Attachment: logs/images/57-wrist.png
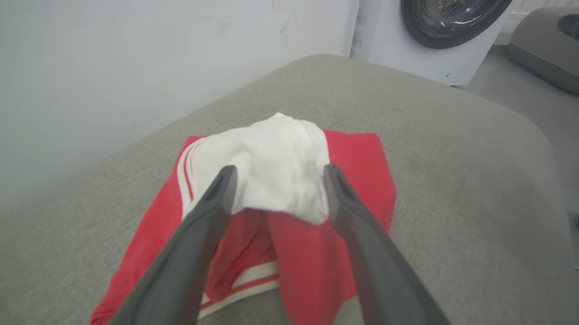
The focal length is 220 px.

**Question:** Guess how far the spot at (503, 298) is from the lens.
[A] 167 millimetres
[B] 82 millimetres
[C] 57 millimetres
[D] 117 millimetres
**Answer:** A

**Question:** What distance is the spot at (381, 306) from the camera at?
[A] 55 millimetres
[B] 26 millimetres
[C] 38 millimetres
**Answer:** A

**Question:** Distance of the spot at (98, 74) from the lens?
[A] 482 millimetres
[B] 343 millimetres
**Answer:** B

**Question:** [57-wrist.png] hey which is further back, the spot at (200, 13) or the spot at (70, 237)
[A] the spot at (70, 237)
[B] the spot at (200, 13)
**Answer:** B

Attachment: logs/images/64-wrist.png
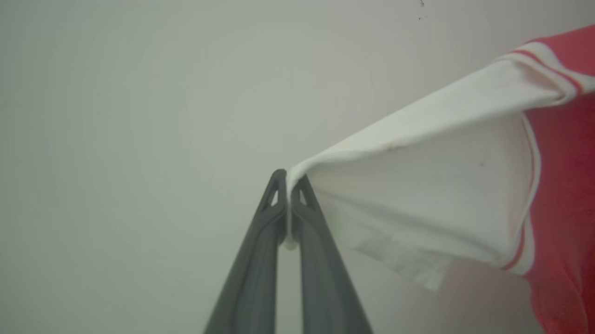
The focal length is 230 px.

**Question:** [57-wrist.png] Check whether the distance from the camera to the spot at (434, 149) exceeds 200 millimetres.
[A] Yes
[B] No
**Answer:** A

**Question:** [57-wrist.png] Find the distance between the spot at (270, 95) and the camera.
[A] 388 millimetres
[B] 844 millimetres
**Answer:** A

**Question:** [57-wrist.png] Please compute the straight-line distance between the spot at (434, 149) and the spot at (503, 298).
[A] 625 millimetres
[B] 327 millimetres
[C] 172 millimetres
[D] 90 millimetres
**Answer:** C

